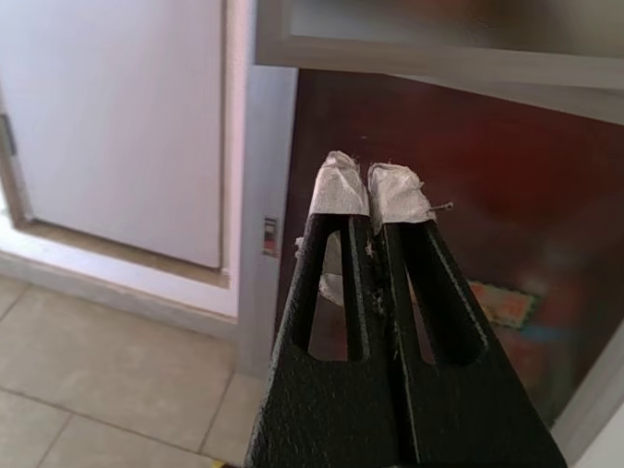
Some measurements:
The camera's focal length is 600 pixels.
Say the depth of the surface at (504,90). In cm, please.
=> Approx. 73.4 centimeters
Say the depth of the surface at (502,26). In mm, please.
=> Approx. 581 millimeters
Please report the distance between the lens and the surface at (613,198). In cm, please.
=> Approx. 79.3 centimeters
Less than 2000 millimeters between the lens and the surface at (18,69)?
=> Yes
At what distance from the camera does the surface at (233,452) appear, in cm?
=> Approx. 133.3 centimeters
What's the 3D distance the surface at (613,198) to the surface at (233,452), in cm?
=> Approx. 95.0 centimeters
